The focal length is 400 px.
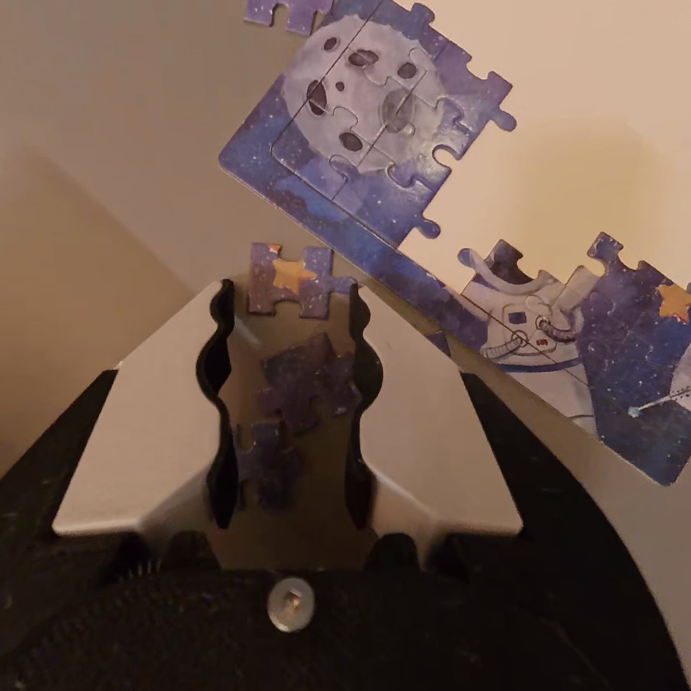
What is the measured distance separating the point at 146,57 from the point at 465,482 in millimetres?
182

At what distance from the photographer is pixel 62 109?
13.8 centimetres

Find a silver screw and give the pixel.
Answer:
(290, 611)

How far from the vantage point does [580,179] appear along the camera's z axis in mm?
172

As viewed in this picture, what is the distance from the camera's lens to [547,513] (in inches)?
2.78

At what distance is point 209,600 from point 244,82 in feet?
0.559

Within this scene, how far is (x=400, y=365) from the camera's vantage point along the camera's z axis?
10.0cm

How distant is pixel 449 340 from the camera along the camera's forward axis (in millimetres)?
162

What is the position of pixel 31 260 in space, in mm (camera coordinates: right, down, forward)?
(-118, -32, 135)

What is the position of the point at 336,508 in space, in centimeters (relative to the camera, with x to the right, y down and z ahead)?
(-0.5, 6.0, 15.3)

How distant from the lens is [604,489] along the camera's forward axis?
0.559 feet

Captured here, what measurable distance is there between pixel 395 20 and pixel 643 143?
11.3 cm

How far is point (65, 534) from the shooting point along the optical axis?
2.28 inches

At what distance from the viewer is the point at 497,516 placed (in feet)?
0.227

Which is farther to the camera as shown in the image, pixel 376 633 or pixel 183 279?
pixel 183 279

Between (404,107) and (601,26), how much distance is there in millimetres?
90

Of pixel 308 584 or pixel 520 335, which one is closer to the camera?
pixel 308 584
